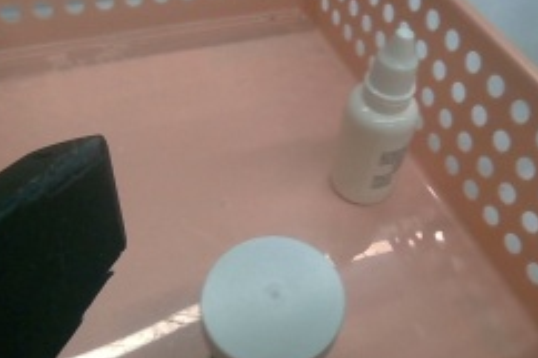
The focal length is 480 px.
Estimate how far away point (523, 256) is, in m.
0.198
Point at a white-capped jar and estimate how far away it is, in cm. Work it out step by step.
Location: (272, 327)
Opposite edges: (201, 326), (341, 326)
Span in pixels = 341 − 201 = 140 px
Physical span ≈ 3.8 cm
Distance from the camera = focal length × physical span / span in pixels = 480 × 3.8 / 140 = 13.0 cm
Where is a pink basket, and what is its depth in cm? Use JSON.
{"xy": [485, 125], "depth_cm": 19.9}
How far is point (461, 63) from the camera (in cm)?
20.3
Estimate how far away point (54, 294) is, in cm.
6.6
